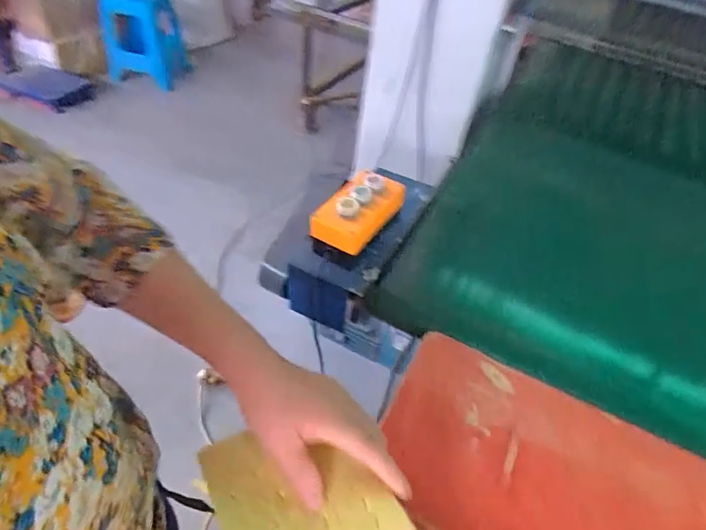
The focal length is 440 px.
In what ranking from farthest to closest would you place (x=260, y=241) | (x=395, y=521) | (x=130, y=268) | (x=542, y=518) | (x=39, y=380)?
(x=260, y=241), (x=542, y=518), (x=130, y=268), (x=395, y=521), (x=39, y=380)

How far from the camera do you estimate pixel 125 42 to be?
7.142 feet

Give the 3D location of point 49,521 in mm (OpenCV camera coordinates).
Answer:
(-139, 118, 204)

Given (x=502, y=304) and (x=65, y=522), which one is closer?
(x=65, y=522)

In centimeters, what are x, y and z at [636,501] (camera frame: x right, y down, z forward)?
(30.1, 25.1, 45.8)

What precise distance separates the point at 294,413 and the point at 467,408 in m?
0.250

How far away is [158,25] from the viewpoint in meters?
2.216

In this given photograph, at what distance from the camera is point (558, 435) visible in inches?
19.56

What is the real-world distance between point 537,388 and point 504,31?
2.804 feet

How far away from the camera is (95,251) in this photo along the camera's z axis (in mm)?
357

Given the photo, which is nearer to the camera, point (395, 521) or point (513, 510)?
point (395, 521)

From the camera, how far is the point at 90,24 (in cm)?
219.8

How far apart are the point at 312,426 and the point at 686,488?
42.8 centimetres

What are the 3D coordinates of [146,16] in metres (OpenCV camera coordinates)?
(-1.007, -1.212, 2.159)

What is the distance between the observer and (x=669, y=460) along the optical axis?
0.485 metres

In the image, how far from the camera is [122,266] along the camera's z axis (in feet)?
1.199

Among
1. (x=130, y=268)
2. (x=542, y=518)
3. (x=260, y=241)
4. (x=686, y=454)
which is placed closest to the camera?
(x=130, y=268)

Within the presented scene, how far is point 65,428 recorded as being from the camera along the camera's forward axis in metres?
0.220

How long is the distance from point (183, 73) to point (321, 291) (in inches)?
93.26

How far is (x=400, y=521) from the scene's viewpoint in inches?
12.74

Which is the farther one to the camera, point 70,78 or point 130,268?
point 70,78

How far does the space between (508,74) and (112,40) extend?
1964 millimetres

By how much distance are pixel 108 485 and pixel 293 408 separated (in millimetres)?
137
